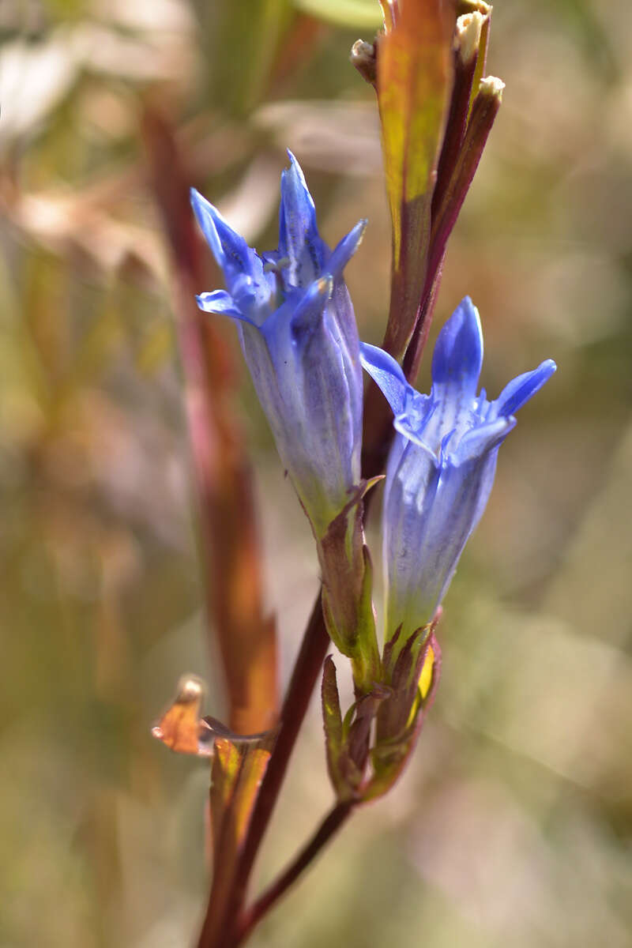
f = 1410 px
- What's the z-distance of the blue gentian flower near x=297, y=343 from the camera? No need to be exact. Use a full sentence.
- From where the picture was taken, the blue gentian flower near x=297, y=343 is about 12 cm away.
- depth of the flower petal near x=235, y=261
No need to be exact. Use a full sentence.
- Along the camera's viewing axis, the flower petal near x=235, y=261 is 12 cm out.
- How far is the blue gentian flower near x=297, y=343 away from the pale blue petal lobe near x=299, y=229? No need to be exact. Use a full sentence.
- The distance separating the blue gentian flower near x=297, y=343 and the pale blue petal lobe near x=299, y=229 is roughly 1 cm.
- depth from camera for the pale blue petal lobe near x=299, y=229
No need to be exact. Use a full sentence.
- From where the picture was taken, the pale blue petal lobe near x=299, y=229 is about 13 cm away.
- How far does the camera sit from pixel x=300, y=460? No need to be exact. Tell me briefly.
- Pixel x=300, y=460 appears at a camera distance of 13 cm.
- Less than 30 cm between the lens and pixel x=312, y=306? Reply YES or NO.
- YES.
